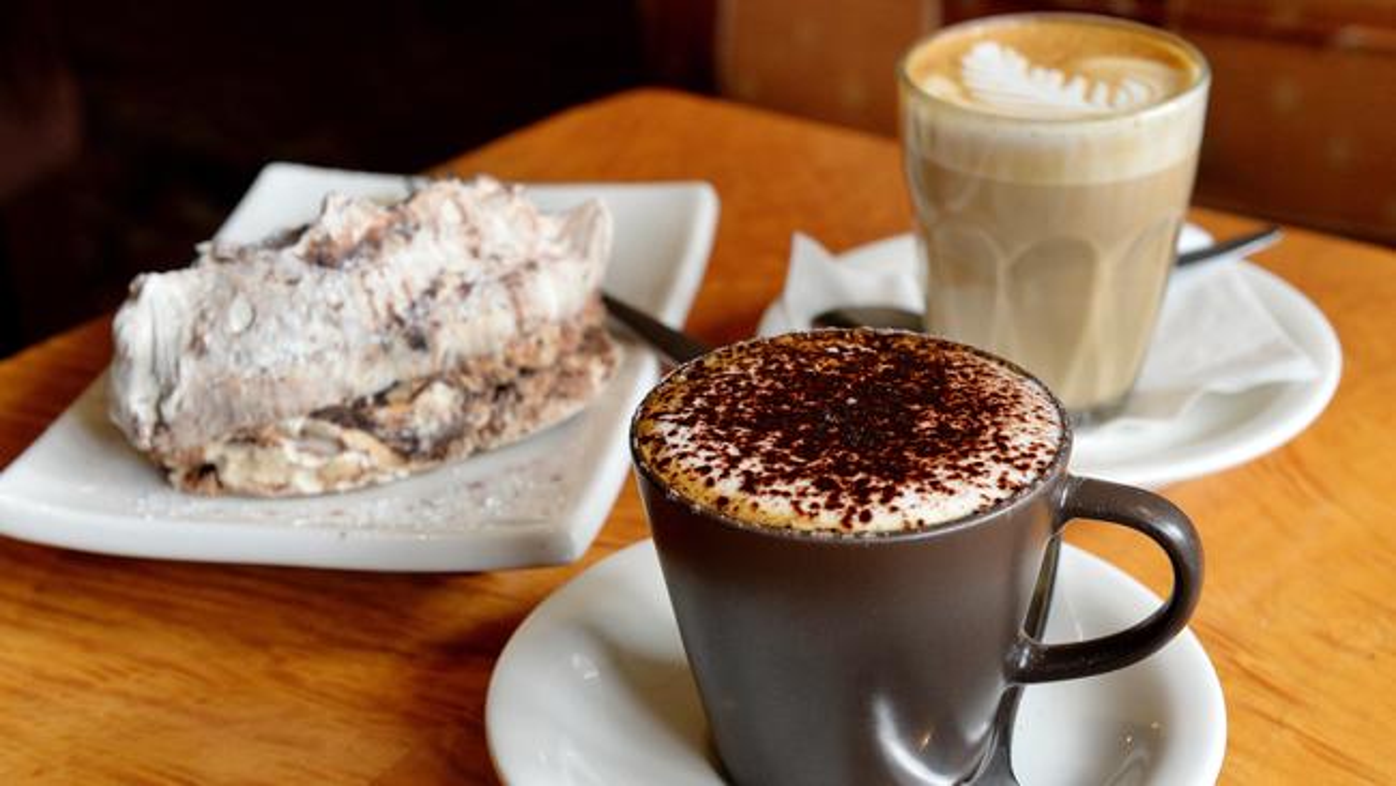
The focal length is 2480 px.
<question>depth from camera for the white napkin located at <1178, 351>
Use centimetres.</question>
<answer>66.6</answer>
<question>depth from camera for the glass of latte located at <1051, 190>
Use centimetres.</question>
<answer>61.4</answer>
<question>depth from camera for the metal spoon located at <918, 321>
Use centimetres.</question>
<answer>68.2</answer>
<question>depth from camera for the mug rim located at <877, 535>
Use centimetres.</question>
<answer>45.8</answer>
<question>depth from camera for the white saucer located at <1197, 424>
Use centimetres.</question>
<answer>62.9</answer>
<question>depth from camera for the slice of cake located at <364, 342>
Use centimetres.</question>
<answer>59.4</answer>
